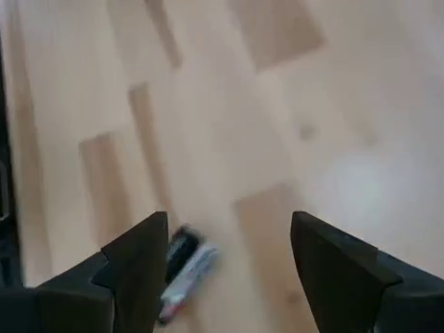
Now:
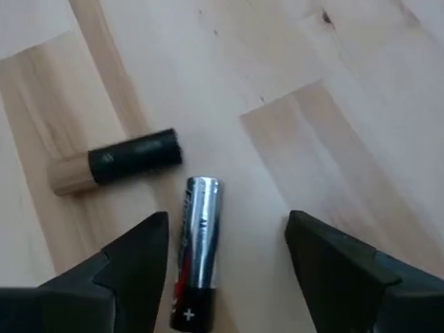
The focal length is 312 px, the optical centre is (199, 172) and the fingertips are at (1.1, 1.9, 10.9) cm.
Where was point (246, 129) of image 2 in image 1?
[236, 212]
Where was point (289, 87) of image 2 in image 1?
[270, 182]
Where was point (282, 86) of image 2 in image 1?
[265, 179]
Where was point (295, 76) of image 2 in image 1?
[276, 174]
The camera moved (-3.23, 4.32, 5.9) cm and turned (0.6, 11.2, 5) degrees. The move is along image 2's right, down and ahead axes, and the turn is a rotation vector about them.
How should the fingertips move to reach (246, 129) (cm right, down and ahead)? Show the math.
Same point in image 1: (236, 212)
Lens distortion: small
With the camera's turn undone = (236, 212) rotated by (-0.6, -11.2, -5) degrees = (178, 214)
Shift in y = 214 − 129 = 85 px
Pixels from centre = 214 − 172 = 42 px
Depth = (focal length × move down − pixels from centre × move ahead) ÷ shift = (312 × 4.32 − 42 × 5.9) ÷ 85 = (1347.84 − 247.8) ÷ 85 = 1100.04 ÷ 85 = 12.9 cm
Right of the camera = (x − centre x) × depth ÷ focal length = (246 − 199) × 12.9 ÷ 312 = 1.9 cm
Down from the camera = (y − centre y) × depth ÷ focal length = (129 − 172) × 12.9 ÷ 312 = -1.8 cm
From the fingertips = (right, down, depth) − fingertips = (1.9, -1.8, 12.9) − (1.1, 1.9, 10.9) = (0.8, -3.7, 2.0) cm
Between the fingers? no
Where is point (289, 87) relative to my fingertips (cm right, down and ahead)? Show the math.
Same point in image 1: (270, 182)
Lens distortion: small
With the camera's turn undone = (270, 182) rotated by (-0.6, -11.2, -5) degrees = (209, 182)
Shift in y = 182 − 87 = 95 px
Pixels from centre = 182 − 172 = 10 px
Depth = (focal length × move down − pixels from centre × move ahead) ÷ shift = (312 × 4.32 − 10 × 5.9) ÷ 95 = (1347.84 − 59) ÷ 95 = 1288.84 ÷ 95 = 13.6 cm
Right of the camera = (x − centre x) × depth ÷ focal length = (289 − 199) × 13.6 ÷ 312 = 3.9 cm
Down from the camera = (y − centre y) × depth ÷ focal length = (87 − 172) × 13.6 ÷ 312 = -3.7 cm
From the fingertips = (right, down, depth) − fingertips = (3.9, -3.7, 13.6) − (1.1, 1.9, 10.9) = (2.8, -5.6, 2.7) cm
Between the fingers? no
